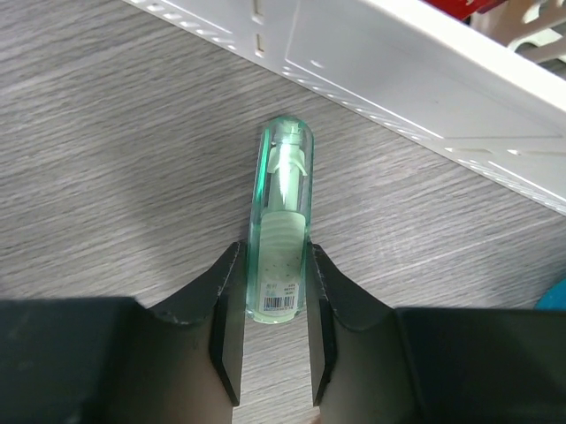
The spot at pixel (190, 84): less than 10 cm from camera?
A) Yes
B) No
B) No
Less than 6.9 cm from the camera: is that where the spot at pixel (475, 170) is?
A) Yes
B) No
B) No
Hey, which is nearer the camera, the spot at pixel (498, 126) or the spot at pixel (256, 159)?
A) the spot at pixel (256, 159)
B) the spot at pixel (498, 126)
B) the spot at pixel (498, 126)
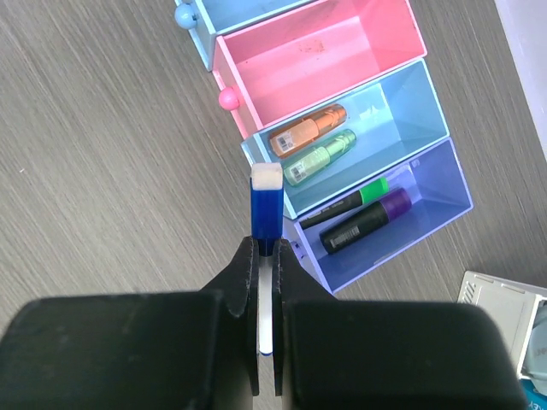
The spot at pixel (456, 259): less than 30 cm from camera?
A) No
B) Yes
A) No
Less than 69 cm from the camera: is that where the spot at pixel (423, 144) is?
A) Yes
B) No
A) Yes
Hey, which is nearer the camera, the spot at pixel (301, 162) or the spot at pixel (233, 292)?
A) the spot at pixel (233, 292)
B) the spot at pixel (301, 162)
A) the spot at pixel (233, 292)
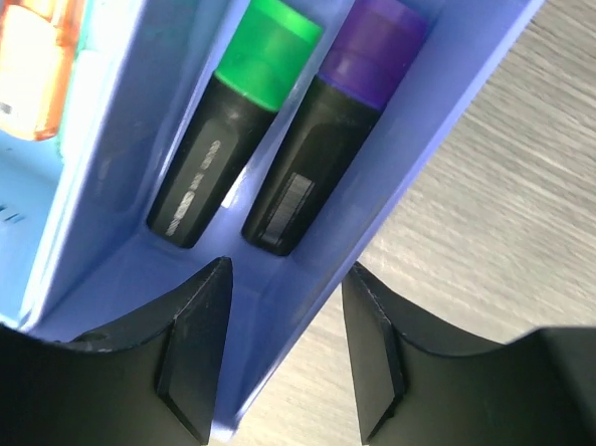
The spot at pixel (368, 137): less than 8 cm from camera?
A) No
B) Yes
A) No
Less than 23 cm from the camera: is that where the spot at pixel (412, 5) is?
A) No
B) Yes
B) Yes
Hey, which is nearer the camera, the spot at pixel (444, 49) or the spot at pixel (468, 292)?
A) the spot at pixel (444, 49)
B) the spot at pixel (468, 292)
A) the spot at pixel (444, 49)
